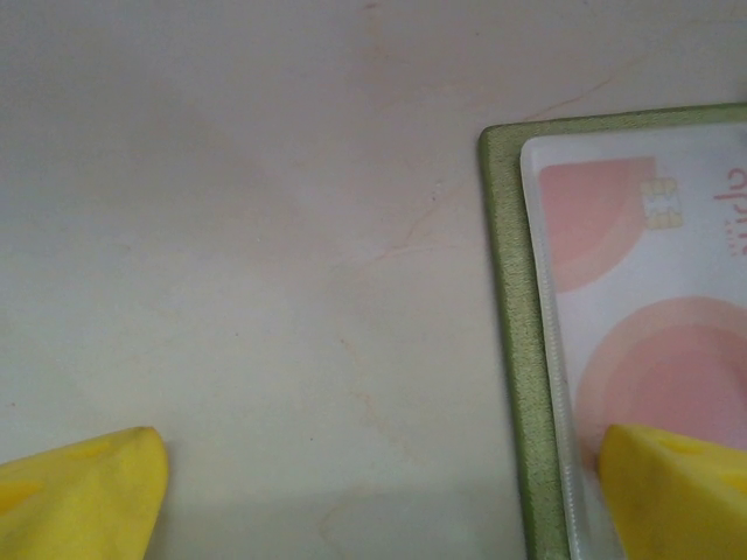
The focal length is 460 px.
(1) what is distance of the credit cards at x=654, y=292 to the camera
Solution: Approximately 105mm.
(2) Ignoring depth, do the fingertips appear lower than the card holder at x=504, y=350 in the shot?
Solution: Yes.
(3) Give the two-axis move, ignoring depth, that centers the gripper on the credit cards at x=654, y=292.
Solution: 63mm to the right, then 24mm up.
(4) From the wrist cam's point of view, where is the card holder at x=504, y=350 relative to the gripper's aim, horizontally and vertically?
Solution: 28mm to the right, then 13mm up.
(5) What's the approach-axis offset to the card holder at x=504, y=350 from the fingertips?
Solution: Approximately 17mm.
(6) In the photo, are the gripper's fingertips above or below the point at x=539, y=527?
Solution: Above.
